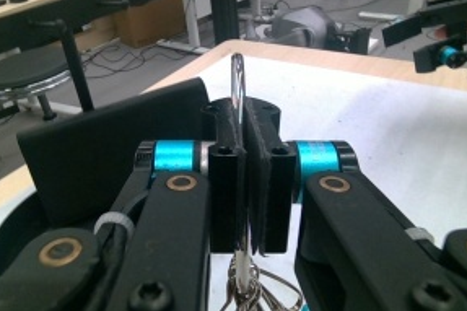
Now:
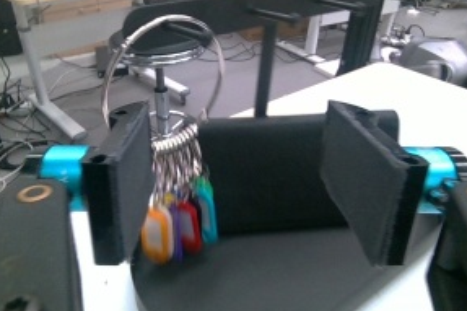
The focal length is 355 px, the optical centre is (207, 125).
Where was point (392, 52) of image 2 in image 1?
[266, 29]
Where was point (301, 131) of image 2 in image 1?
[124, 114]
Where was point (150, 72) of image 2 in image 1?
[38, 102]
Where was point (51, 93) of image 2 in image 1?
out of view
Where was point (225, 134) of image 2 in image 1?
[55, 135]
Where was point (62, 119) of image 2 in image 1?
out of view
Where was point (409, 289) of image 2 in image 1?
hidden
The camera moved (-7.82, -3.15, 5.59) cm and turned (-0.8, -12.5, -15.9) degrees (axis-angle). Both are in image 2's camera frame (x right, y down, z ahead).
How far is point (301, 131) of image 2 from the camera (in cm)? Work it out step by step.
Match in image 1: (124, 114)
Lens distortion: small
Corrected for the turn = (124, 114) rotated by (0.8, 12.5, 15.9) degrees = (209, 98)
Shift in x = 209 − 301 = -92 px
Pixels from centre = 209 − 207 = 2 px
Depth = (focal length × move right − pixels from centre × move ahead) / shift = (355 × (-7.82) − 2 × 5.59) / (-92) = (-2776.1 − 11.18) / (-92) = -2787.28 / (-92) = 30.3 cm
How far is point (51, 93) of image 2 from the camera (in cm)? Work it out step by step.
Match in image 1: out of view, so can't triangulate
Estimated depth ≈ 194.8 cm
